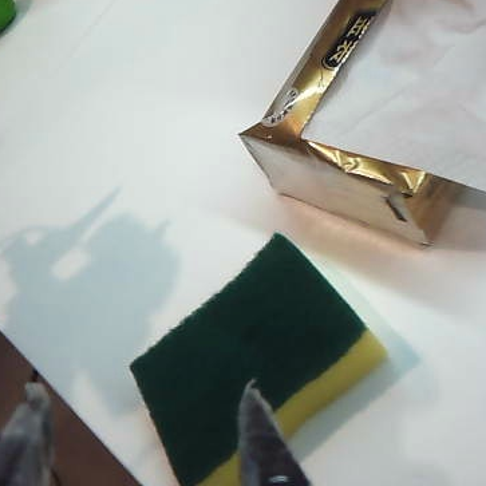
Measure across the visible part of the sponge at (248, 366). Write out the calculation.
Real span ≈ 10.0 cm
Edges: (161, 440), (337, 291)
Span in pixels = √((337 − 161)² + (440 − 291)²) = 231 px
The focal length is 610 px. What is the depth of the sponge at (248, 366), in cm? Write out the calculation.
Distance = focal length × real span ÷ span in pixels = 610 × 10.0 ÷ 231 = 26.4 cm
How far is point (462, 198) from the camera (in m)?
0.287
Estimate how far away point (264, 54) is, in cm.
44.2
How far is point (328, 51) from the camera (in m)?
0.301
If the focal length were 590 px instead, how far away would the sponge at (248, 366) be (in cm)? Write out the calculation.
Distance = focal length × real span ÷ span in pixels = 590 × 10.0 ÷ 231 = 25.5 cm
